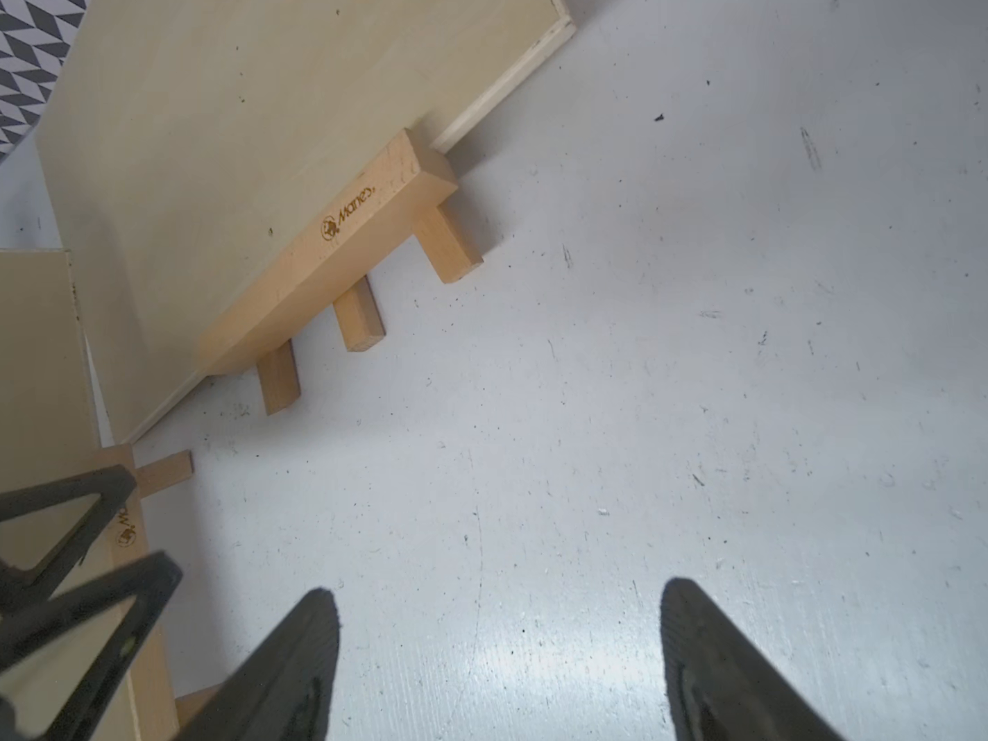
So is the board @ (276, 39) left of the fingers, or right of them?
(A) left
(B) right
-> A
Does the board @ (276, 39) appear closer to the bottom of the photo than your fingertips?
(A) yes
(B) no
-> B
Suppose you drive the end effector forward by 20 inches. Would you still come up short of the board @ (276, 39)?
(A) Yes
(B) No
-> B
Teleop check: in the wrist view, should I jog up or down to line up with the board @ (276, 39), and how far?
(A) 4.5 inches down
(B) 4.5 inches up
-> B
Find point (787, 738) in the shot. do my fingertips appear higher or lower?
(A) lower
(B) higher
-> B
